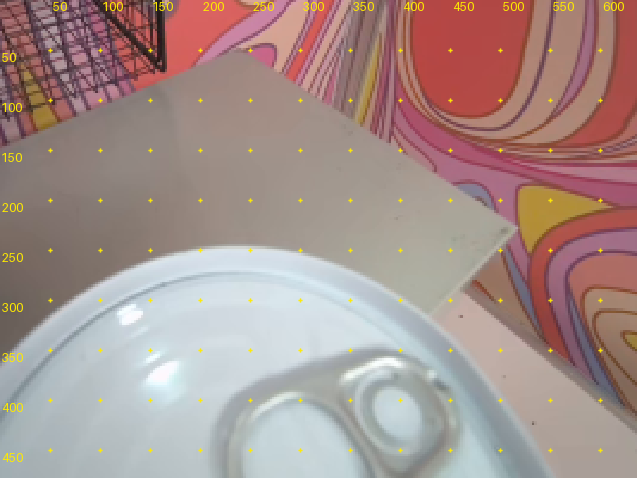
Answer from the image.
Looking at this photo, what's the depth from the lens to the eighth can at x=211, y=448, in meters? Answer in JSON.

{"answer_m": 0.115}

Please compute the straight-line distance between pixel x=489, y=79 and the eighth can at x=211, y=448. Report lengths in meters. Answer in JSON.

{"answer_m": 0.563}

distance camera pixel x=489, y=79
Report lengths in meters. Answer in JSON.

{"answer_m": 0.565}

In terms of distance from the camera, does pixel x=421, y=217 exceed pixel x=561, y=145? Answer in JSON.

{"answer": false}

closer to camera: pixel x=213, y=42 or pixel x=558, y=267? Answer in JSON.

{"answer": "pixel x=213, y=42"}

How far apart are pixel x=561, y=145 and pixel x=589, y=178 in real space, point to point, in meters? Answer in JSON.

{"answer_m": 0.045}

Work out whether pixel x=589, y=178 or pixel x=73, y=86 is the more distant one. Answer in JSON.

{"answer": "pixel x=589, y=178"}

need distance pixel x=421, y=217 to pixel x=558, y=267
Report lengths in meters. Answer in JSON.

{"answer_m": 0.477}

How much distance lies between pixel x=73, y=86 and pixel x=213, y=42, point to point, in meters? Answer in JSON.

{"answer_m": 0.178}

